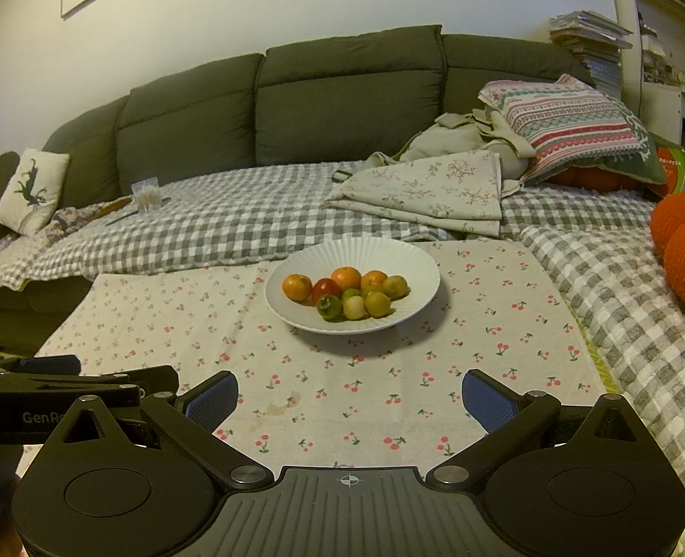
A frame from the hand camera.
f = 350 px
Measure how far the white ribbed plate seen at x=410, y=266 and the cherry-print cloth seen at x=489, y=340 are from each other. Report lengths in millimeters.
151 mm
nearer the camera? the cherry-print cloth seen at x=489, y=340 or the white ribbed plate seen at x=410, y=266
The cherry-print cloth
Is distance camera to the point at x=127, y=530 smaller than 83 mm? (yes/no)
Yes
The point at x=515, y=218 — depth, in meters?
0.528 m
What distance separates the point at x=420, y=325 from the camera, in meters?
0.389 m
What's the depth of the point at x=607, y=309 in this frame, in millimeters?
291 mm
